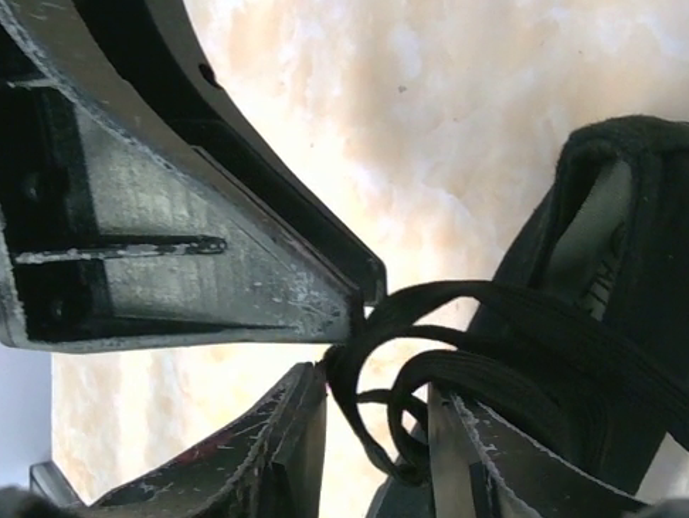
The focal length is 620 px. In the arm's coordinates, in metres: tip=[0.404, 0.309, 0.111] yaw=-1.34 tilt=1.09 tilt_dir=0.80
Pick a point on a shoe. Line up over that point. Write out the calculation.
Shoe: at (628, 297)
Where the gripper would land: (565, 343)
Gap right in the image ≈ 0.051 m
Gap up in the image ≈ 0.019 m
Image right, in the arm's axes = (cos(yaw), sin(yaw)) = (cos(-1.34), sin(-1.34)) = (0.229, -0.973)
Image up, in the arm's axes = (-sin(yaw), cos(yaw)) = (0.973, 0.229)
Move = gap right × image right + gap up × image up = 0.051 × (0.229, -0.973) + 0.019 × (0.973, 0.229) = (0.030, -0.045) m
Target = tip + move = (0.404, 0.309) + (0.030, -0.045) = (0.434, 0.264) m
Length of the move = √(0.030² + (-0.045)²) = 0.054 m
Lined up already (within 0.02 m)? 0.054 ≥ 0.02, so no
